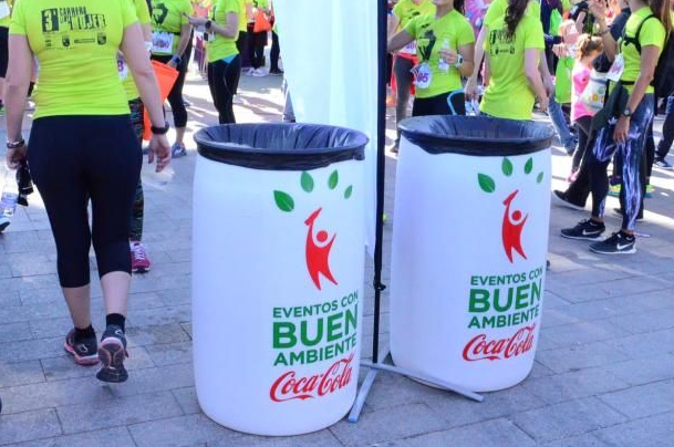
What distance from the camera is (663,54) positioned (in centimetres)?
562

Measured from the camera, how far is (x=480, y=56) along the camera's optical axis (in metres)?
6.27

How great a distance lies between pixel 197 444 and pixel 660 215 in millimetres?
5164

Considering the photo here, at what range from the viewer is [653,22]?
545 cm

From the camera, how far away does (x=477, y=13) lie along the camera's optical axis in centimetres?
1272

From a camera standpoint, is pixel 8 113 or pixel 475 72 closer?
pixel 8 113

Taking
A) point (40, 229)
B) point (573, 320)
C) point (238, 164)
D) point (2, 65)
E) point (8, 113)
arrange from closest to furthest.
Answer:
point (238, 164) → point (8, 113) → point (573, 320) → point (40, 229) → point (2, 65)

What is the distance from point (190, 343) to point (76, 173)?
111 centimetres

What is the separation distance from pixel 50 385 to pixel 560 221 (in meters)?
4.36

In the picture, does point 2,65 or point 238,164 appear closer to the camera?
point 238,164

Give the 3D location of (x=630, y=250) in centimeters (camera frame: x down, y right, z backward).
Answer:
(19, 207, -598)

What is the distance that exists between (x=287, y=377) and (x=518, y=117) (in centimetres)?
315

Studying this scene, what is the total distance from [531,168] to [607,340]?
135cm

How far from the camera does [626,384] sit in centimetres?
392

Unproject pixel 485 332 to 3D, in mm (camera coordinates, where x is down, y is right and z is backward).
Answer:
(467, 638, -3657)

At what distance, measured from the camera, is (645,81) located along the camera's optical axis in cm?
552

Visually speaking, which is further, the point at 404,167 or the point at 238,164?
the point at 404,167

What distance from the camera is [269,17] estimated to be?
16579mm

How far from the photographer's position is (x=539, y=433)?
11.3ft

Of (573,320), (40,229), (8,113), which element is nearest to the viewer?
(8,113)

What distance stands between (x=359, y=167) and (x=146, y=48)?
1243mm

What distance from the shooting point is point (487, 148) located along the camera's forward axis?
345 centimetres

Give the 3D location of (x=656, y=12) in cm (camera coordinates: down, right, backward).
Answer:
(-138, 209, -546)
